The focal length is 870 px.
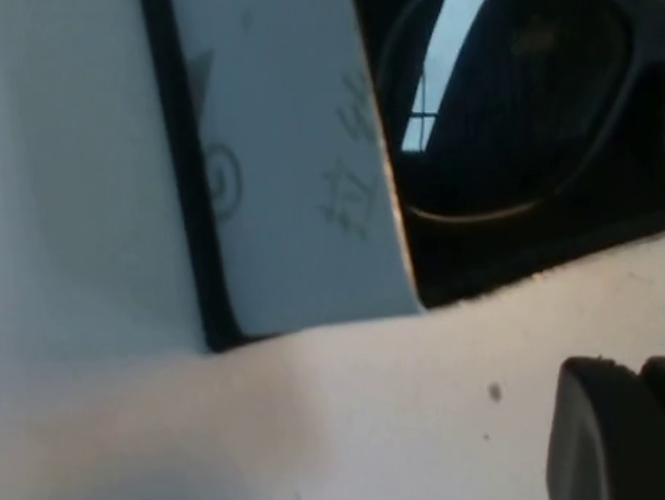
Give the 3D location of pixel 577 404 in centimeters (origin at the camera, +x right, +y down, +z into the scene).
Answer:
(2.9, 1.8, 10.5)

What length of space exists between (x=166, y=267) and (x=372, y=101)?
3.6cm

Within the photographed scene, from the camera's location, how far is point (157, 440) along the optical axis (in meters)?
0.104

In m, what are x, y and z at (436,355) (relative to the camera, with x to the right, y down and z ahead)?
(0.017, 0.017, 0.140)

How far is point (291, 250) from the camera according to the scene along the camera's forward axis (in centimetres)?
10.4

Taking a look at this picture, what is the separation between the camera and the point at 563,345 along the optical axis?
0.537ft

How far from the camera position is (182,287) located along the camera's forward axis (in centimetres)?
11.0

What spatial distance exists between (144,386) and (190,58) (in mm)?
42

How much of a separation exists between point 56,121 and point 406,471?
7.1 cm

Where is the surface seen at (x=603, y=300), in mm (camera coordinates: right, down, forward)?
(54, 10, 175)

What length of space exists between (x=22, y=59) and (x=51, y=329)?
0.104ft

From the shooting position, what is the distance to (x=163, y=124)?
11.2 cm

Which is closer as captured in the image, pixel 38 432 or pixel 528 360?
pixel 38 432

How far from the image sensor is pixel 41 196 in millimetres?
99

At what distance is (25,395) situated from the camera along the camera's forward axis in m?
0.094

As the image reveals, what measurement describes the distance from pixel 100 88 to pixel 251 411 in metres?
0.046

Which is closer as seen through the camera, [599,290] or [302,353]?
[302,353]

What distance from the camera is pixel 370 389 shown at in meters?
0.129

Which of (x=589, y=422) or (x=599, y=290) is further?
(x=599, y=290)

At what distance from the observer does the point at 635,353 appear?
7.06 inches
